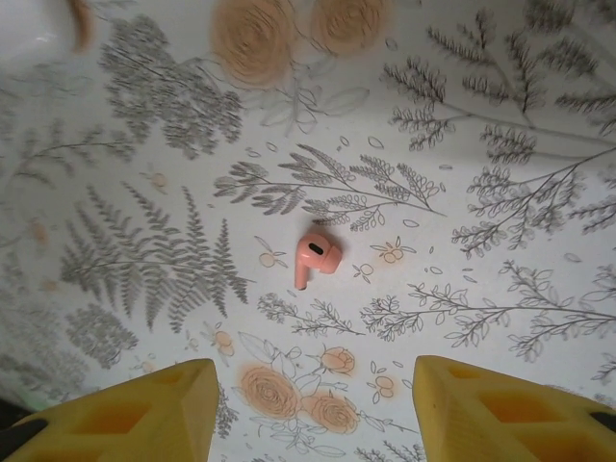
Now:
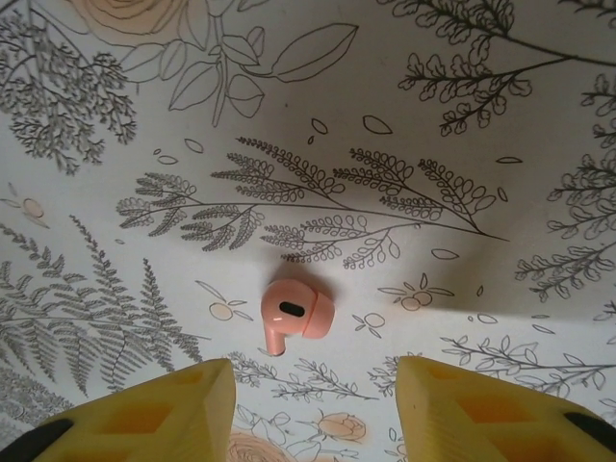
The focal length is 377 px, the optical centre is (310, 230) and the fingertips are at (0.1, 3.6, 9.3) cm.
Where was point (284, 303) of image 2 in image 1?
[311, 244]
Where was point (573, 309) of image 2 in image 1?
[486, 264]
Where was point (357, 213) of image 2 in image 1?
[361, 194]
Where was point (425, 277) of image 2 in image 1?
[399, 239]
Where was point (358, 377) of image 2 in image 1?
[353, 315]
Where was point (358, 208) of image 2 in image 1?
[362, 191]
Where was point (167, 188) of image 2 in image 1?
[250, 171]
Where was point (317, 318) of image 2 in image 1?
[330, 258]
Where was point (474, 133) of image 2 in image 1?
[427, 150]
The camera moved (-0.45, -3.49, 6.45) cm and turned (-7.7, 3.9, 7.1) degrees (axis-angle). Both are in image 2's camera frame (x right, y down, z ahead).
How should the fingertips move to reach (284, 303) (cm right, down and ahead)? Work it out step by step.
Same point in image 1: (311, 244)
Lens distortion: small
Corrected for the turn = (311, 244) rotated by (7.7, -3.9, -7.1) degrees = (284, 195)
Parallax in y = 195 − 303 = -108 px
Pixels from centre = 195 − 230 = -35 px
Depth = (focal length × move down − pixels from centre × move ahead) ÷ parallax = (377 × (-3.49) − (-35) × 6.45) ÷ (-108) = (-1315.73 − (-225.75)) ÷ (-108) = -1089.98 ÷ (-108) = 10.1 cm
Right of the camera = (x − centre x) × depth ÷ focal length = (284 − 310) × 10.1 ÷ 377 = -0.7 cm
Down from the camera = (y − centre y) × depth ÷ focal length = (303 − 230) × 10.1 ÷ 377 = 2.0 cm
Offset = (right, down, depth) − fingertips = (-0.7, 2.0, 10.1) − (0.1, 3.6, 9.3) = (-0.8, -1.6, 0.8) cm
Between the fingers? maybe
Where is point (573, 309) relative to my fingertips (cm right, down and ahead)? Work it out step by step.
Same point in image 1: (486, 264)
Lens distortion: small
Corrected for the turn = (486, 264) rotated by (7.7, -3.9, -7.1) degrees = (455, 193)
Parallax in x = 455 − 573 = -118 px
Pixels from centre = 455 − 310 = 145 px
Depth = (focal length × move right − pixels from centre × move ahead) ÷ parallax = (377 × (-0.45) − 145 × 6.45) ÷ (-118) = (-169.65 − 935.25) ÷ (-118) = -1104.9 ÷ (-118) = 9.4 cm
Right of the camera = (x − centre x) × depth ÷ focal length = (573 − 310) × 9.4 ÷ 377 = 6.6 cm
Down from the camera = (y − centre y) × depth ÷ focal length = (309 − 230) × 9.4 ÷ 377 = 2.0 cm
Offset = (right, down, depth) − fingertips = (6.6, 2.0, 9.4) − (0.1, 3.6, 9.3) = (6.5, -1.6, 0.1) cm
Between the fingers? no
